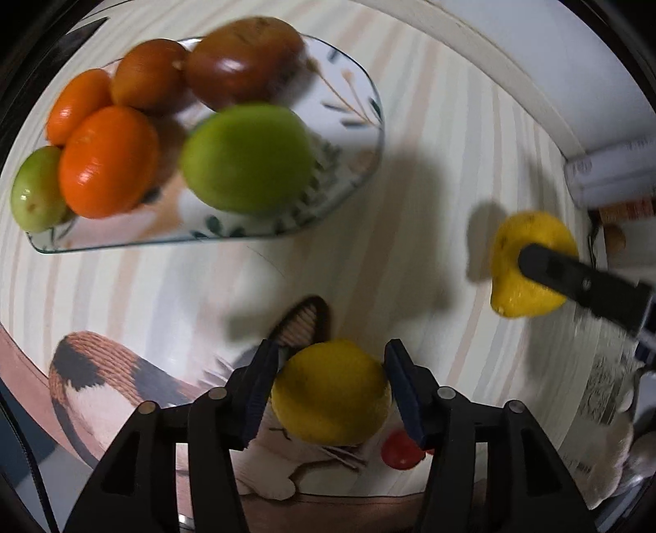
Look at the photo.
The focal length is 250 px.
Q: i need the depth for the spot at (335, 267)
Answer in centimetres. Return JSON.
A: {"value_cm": 14.3}
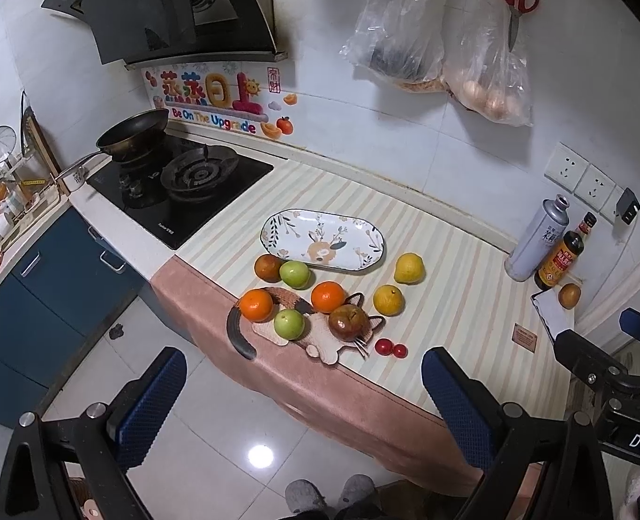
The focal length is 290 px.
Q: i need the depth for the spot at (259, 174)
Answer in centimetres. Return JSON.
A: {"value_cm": 80.3}
